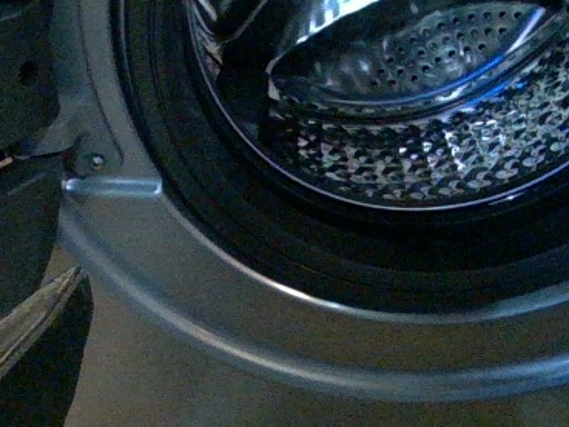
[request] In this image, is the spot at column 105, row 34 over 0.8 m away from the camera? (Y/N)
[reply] N
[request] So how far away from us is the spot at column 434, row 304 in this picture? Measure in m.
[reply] That's 0.427 m.
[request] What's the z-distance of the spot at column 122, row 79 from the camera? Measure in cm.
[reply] Maybe 32.2 cm.
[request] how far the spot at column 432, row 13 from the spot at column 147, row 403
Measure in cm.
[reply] 55.2 cm or so.
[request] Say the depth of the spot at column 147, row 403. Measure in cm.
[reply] Roughly 47.2 cm from the viewpoint.
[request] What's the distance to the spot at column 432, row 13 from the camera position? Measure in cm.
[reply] It's about 74.1 cm away.
